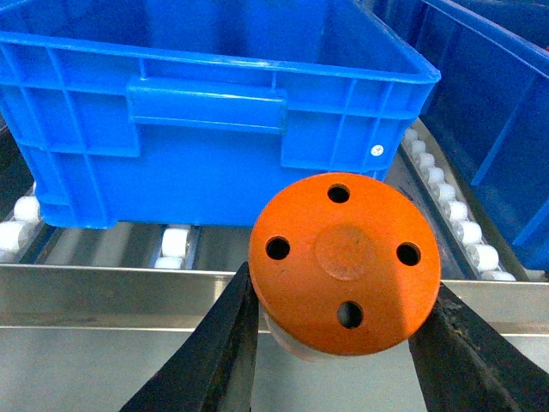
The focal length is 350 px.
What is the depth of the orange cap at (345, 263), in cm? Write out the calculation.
Real size: about 4.1 cm
Edges: (250, 267), (440, 261)
Apparent size = sqrt((440 - 250)^2 + (267 - 261)^2) = 190 px
Depth = focal length * real size / apparent size = 350 * 4.1 / 190 = 7.6 cm
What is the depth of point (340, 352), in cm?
6.9
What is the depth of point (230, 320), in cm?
7.0
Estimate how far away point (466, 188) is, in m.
0.45
